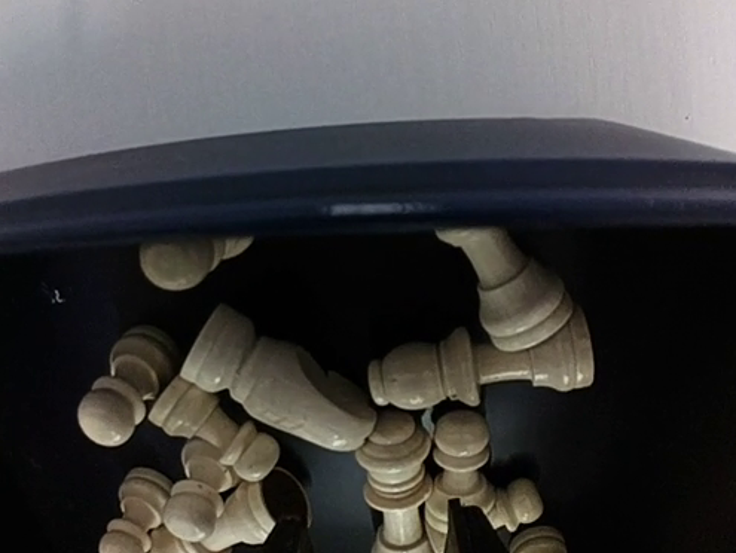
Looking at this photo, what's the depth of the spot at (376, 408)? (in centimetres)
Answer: 10.2 centimetres.
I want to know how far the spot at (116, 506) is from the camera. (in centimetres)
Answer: 12.7 centimetres.
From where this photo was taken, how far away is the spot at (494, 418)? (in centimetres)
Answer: 10.8 centimetres.
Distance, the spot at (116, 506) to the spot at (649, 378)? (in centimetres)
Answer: 14.4 centimetres.
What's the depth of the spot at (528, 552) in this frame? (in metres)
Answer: 0.116 metres.
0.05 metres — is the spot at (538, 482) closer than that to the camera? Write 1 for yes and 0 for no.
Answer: 0
